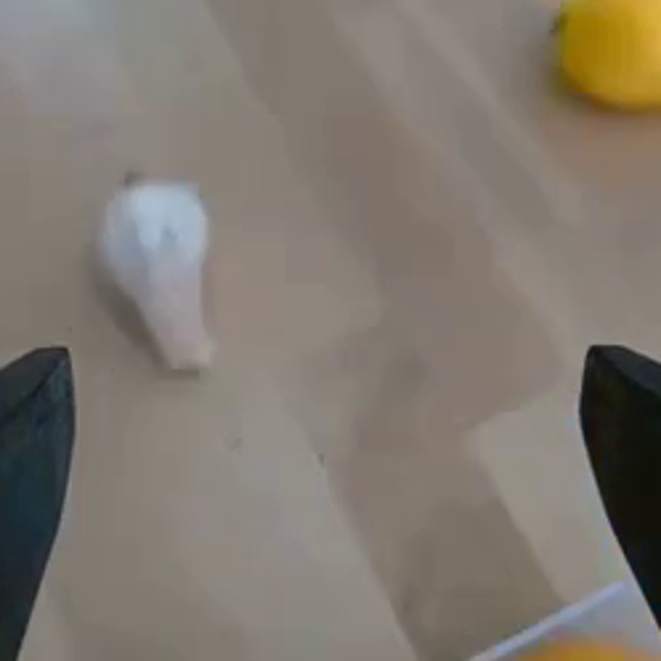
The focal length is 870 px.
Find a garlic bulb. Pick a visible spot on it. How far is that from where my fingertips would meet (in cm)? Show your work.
Where the fingertips would meet: pixel (323, 402), depth ≈ 10.9 cm
Garlic bulb: pixel (157, 266), depth ≈ 28.4 cm
Ahead = object depth - fingertip depth = 28.4 - 10.9 = 17.5 cm
Right of the fingertips ≈ -3.7 cm
Down from the fingertips ≈ -1.4 cm
Straight-line distance = √(ahead² + right² + down²) = √(17.5² + (-3.7)² + (-1.4)²) = 17.9 cm
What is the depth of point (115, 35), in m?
0.373
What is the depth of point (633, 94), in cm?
34.0
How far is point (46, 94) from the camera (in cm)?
35.6
